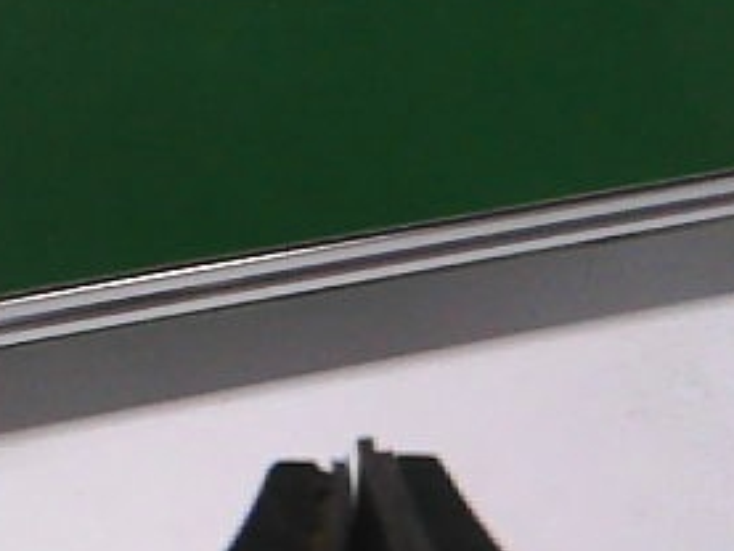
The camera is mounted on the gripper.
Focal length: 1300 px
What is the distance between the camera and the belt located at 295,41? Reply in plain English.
Seen from the camera, the belt located at 295,41 lies at a depth of 35.0 cm.
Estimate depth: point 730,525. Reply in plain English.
Relative to the camera, point 730,525 sits at a depth of 36.6 cm.
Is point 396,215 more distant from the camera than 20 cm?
yes
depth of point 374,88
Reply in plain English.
The image puts point 374,88 at a depth of 34.4 cm.
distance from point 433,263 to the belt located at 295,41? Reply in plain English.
The segment joining point 433,263 and the belt located at 295,41 has a length of 7.1 cm.
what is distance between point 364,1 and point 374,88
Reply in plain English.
The distance from point 364,1 to point 374,88 is 3.0 cm.
